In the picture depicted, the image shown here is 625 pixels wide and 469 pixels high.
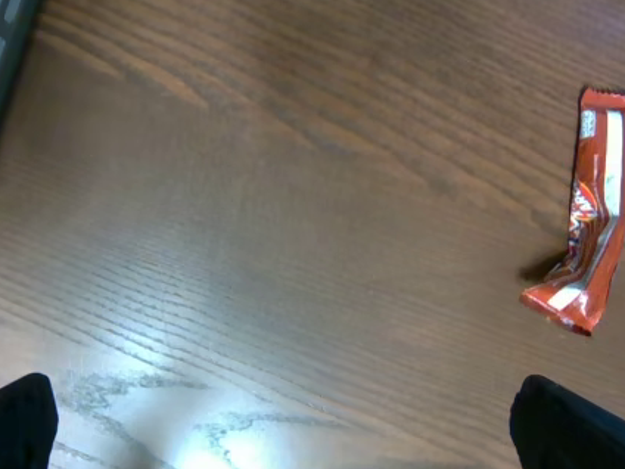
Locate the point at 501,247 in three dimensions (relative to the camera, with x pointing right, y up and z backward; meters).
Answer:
(0.137, -0.009, -0.358)

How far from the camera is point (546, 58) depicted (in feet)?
1.147

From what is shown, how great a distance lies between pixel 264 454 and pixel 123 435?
0.335 ft

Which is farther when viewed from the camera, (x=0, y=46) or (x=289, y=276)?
(x=289, y=276)

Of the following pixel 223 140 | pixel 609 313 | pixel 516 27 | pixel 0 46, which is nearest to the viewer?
pixel 0 46

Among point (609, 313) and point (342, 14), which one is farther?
point (609, 313)

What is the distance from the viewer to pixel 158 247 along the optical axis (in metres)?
0.323

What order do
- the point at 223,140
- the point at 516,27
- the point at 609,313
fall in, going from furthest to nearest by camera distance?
the point at 609,313 > the point at 516,27 > the point at 223,140

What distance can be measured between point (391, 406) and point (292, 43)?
0.879ft

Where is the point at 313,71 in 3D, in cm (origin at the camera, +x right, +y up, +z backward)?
(0.0, 11.1, -32.7)

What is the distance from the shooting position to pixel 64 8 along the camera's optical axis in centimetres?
30.1

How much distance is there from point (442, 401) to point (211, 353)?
0.574 ft

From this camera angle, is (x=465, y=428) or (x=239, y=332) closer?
(x=239, y=332)

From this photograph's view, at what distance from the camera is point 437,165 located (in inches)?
13.59

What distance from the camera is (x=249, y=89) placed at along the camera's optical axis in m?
0.322

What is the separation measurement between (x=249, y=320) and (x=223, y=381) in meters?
0.048

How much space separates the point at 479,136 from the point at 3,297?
349 millimetres

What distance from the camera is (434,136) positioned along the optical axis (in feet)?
1.126

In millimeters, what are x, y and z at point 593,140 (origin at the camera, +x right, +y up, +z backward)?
(199, 67, -351)

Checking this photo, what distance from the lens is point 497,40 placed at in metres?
0.344

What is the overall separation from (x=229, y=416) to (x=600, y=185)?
31.1 centimetres

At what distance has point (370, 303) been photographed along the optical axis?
34.7 centimetres

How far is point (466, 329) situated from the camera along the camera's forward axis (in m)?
0.359
